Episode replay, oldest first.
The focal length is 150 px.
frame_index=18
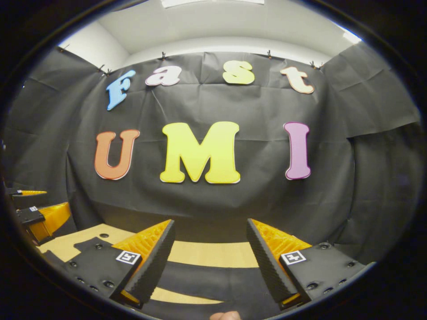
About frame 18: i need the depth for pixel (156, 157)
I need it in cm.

58.6 cm

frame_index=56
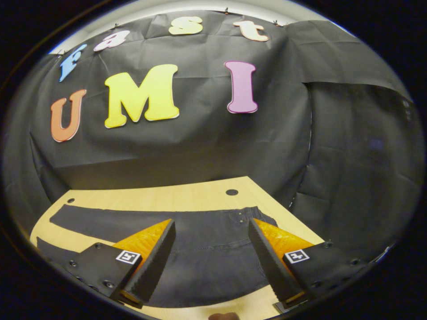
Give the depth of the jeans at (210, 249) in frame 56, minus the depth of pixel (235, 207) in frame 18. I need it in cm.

-27.4 cm

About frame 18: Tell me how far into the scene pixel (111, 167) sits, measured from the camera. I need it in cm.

57.0 cm

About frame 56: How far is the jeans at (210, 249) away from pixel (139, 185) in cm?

50.3 cm

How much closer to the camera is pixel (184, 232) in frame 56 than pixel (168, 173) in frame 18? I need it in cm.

22.9 cm

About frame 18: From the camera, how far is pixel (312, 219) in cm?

55.4 cm

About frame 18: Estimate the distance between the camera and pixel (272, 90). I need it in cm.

63.4 cm

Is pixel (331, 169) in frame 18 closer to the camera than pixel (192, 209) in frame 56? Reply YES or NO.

NO

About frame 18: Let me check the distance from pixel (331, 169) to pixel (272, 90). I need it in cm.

56.6 cm

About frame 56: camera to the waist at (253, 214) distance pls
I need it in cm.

39.9 cm

